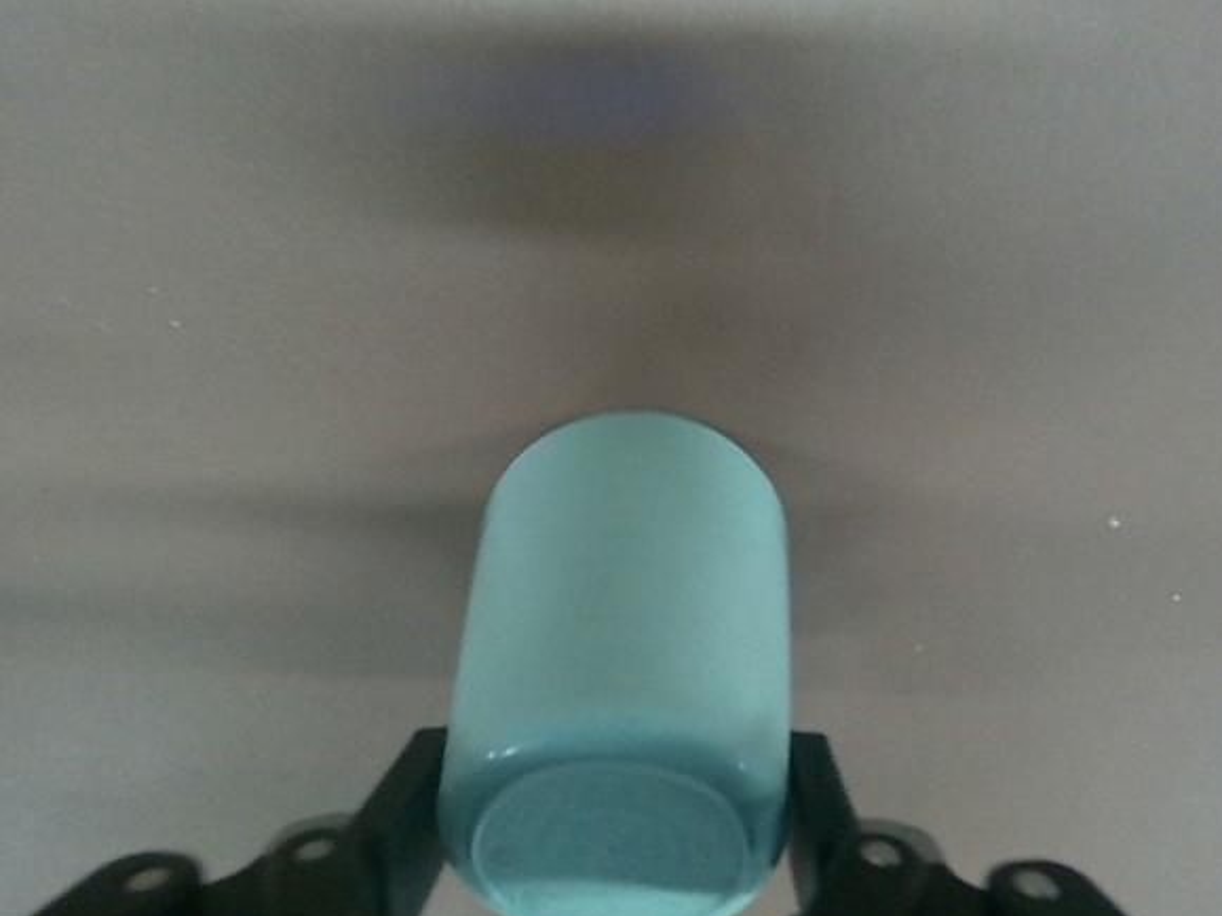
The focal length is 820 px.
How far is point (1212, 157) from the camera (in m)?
0.157
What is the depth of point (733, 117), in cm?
15.2
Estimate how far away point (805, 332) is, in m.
0.173
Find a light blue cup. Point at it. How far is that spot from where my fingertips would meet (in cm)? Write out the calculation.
Where the fingertips would meet: pixel (626, 771), depth ≈ 16.4 cm
Light blue cup: pixel (617, 771), depth ≈ 12.2 cm
Ahead = object depth - fingertip depth = 12.2 - 16.4 = -4.2 cm
Right of the fingertips ≈ 0.1 cm
Down from the fingertips ≈ -1.5 cm
Total distance = sqrt(ahead^2 + right^2 + down^2) = sqrt((-4.2)^2 + 0.1^2 + (-1.5)^2) = 4.5 cm
